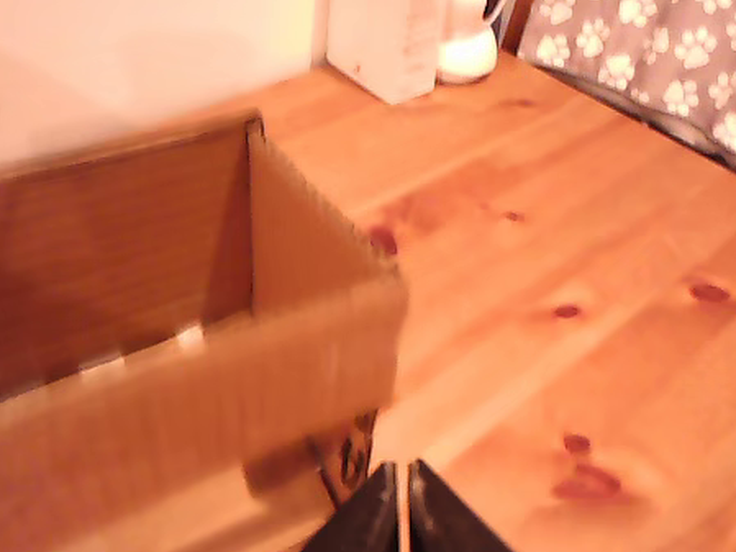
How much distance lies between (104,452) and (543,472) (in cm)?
25.7

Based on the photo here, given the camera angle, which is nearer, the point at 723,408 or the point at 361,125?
the point at 723,408

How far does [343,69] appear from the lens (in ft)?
2.23

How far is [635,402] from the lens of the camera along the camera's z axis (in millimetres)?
436

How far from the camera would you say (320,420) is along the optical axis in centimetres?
26.7

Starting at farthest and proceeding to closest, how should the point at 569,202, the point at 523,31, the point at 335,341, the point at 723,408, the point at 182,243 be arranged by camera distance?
the point at 523,31 → the point at 569,202 → the point at 723,408 → the point at 182,243 → the point at 335,341

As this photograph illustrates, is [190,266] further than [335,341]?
Yes

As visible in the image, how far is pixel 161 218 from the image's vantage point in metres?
0.30

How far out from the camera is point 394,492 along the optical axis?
0.11 m

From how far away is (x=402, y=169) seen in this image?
588mm

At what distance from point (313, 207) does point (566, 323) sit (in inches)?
10.28

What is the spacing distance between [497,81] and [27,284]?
0.52 metres

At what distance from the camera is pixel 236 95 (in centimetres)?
64.3

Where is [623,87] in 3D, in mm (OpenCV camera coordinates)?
(237, -174, 698)

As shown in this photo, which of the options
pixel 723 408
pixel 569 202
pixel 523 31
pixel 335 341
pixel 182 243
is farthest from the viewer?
pixel 523 31

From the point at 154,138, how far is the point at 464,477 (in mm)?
232

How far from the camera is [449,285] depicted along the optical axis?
496mm

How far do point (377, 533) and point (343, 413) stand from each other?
176 millimetres

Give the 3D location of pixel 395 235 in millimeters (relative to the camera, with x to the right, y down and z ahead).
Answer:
(20, -29, 529)

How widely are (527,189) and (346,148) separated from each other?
5.79 inches

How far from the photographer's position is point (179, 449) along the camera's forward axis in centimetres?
23.0

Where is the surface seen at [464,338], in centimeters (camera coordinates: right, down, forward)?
(6.1, 3.9, 46.2)
